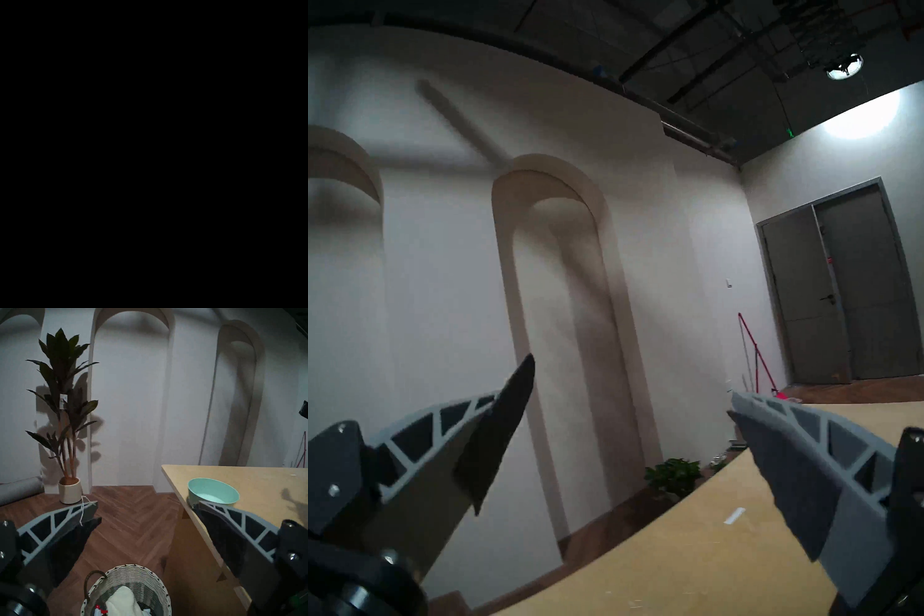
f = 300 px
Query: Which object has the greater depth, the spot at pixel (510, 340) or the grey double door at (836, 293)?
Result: grey double door at (836, 293)
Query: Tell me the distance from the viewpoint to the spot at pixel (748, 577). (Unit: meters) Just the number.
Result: 0.28
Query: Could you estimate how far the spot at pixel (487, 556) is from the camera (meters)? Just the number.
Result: 1.13
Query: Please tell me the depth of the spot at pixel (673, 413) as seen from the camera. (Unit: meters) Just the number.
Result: 1.99
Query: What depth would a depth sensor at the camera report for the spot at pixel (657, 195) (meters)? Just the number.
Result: 2.39
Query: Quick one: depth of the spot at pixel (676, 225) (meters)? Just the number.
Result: 2.47
